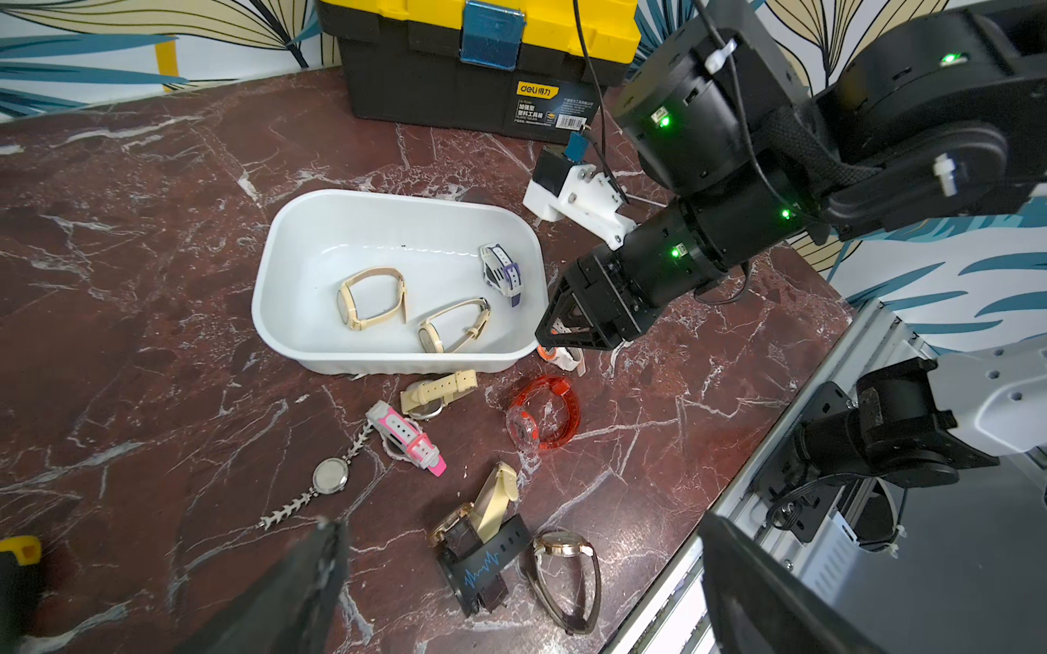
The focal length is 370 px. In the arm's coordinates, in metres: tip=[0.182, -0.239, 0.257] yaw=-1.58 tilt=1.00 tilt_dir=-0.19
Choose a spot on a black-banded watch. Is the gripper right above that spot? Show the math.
Black-banded watch: at (481, 557)
Going straight down, the gripper lands at: (448, 538)
Offset right in the image ≈ 0.023 m
Offset up in the image ≈ -0.011 m
Image right, in the arm's axes = (cos(yaw), sin(yaw)) = (cos(-1.58), sin(-1.58)) = (-0.009, -1.000)
Image up, in the arm's axes = (-sin(yaw), cos(yaw)) = (1.000, -0.009)
Move = offset right × image right + offset up × image up = 0.023 × (-0.009, -1.000) + (-0.011) × (1.000, -0.009) = (-0.011, -0.023) m
New position = tip + move = (0.182, -0.239) + (-0.011, -0.023) = (0.171, -0.262) m
Distance to move = √((-0.011)² + (-0.023)²) = 0.025 m
Lined up (within 0.02 m)? 0.025 ≥ 0.02, so no
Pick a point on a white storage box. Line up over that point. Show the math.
White storage box: at (271, 255)
Going straight down, the gripper lands at: (448, 538)
Offset right in the image ≈ -0.172 m
Offset up in the image ≈ 0.201 m
Image right, in the arm's axes = (cos(yaw), sin(yaw)) = (cos(-1.58), sin(-1.58)) = (-0.009, -1.000)
Image up, in the arm's axes = (-sin(yaw), cos(yaw)) = (1.000, -0.009)
Move = offset right × image right + offset up × image up = -0.172 × (-0.009, -1.000) + 0.201 × (1.000, -0.009) = (0.203, 0.170) m
New position = tip + move = (0.182, -0.239) + (0.203, 0.170) = (0.385, -0.069) m
Distance to move = √(0.203² + 0.170²) = 0.265 m
Lined up before moving (within 0.02 m)? 0.265 ≥ 0.02, so no
